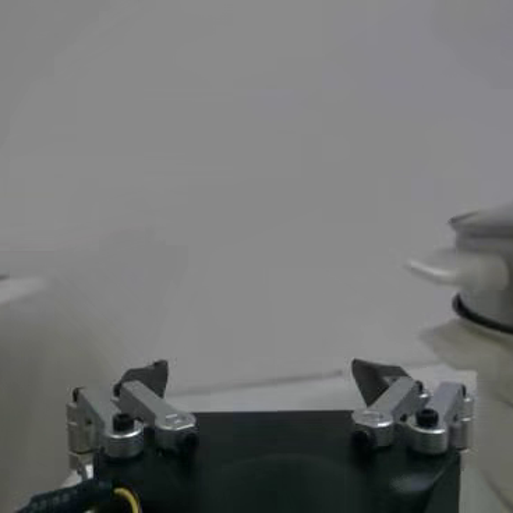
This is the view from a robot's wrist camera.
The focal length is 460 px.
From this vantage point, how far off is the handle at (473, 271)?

30.6 cm.

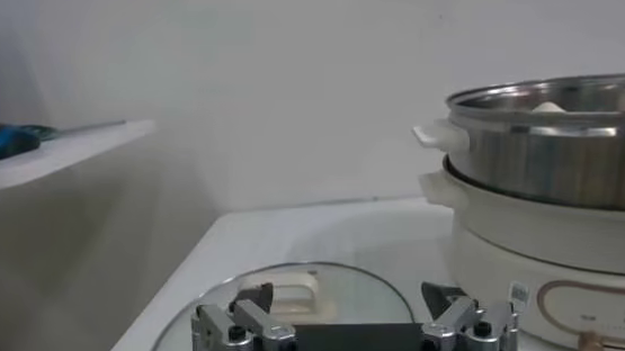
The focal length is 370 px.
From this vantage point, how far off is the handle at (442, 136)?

36.4 cm.

